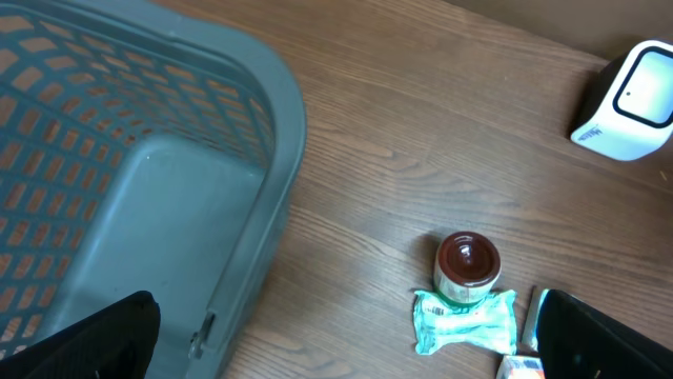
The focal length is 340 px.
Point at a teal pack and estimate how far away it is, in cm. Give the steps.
Location: (480, 324)
Edges: (414, 322), (515, 322)
Apparent size = 515 - 414 = 101 px
Real size ~ 11.9 cm
Distance = focal length * real size / apparent size = 340 * 11.9 / 101 = 40.1 cm
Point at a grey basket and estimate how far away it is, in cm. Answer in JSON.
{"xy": [153, 119], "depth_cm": 40.5}
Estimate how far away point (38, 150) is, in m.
0.331
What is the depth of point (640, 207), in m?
0.459
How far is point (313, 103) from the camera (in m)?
0.496
